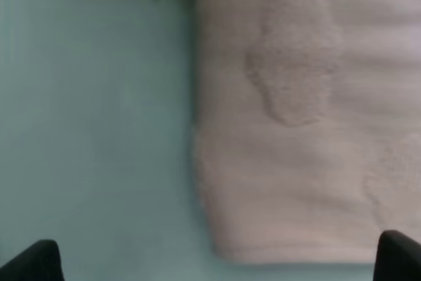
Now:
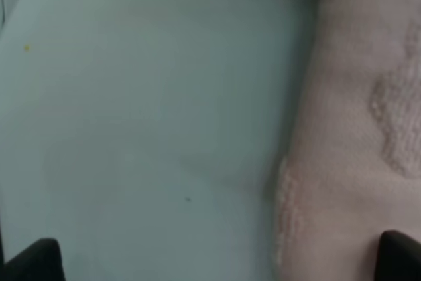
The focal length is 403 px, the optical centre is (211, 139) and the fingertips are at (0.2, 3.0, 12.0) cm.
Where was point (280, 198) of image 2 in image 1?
[194, 156]
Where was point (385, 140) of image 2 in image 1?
[264, 99]
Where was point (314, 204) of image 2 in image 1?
[220, 156]
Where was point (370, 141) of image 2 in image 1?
[254, 101]
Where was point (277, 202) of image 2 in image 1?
[193, 159]
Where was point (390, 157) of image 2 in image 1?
[271, 112]
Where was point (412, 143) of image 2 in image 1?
[284, 98]
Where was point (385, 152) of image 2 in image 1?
[266, 108]
